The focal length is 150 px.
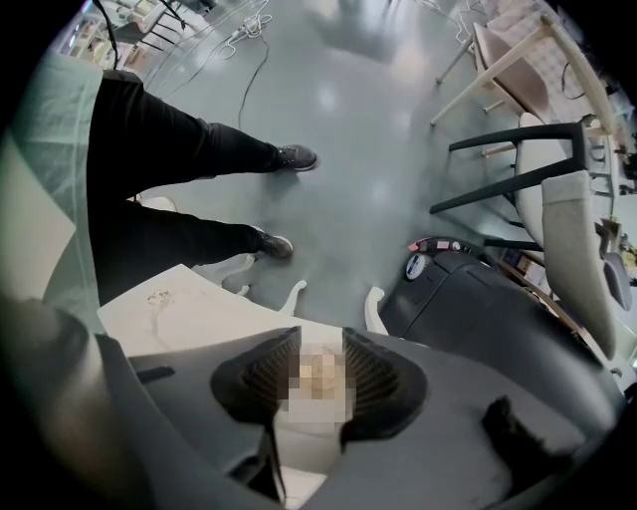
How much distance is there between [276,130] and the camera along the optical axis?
61.6cm

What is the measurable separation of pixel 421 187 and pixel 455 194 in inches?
8.20

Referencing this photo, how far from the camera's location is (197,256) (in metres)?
0.404

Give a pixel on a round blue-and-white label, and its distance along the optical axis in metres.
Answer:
(418, 265), 0.623 metres

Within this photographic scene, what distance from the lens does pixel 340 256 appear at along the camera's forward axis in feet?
2.547

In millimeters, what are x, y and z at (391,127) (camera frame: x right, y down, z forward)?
(331, -591, 542)

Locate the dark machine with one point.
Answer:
(478,309)

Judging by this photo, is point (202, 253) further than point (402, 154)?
No

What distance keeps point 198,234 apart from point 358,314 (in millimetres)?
894

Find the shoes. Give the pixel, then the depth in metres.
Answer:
[298,157], 0.606 metres

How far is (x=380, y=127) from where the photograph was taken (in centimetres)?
55.1

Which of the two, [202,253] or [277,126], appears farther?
[277,126]

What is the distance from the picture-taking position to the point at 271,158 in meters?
0.556

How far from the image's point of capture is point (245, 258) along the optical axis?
85.7 centimetres

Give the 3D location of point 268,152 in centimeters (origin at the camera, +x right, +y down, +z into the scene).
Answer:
(-21.3, -41.0, 52.3)

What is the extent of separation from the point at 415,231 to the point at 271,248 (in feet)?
2.451

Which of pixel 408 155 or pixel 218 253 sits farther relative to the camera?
pixel 408 155

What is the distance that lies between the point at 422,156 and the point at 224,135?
31.77 inches

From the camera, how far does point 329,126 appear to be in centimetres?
58.2

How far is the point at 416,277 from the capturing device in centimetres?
61.6
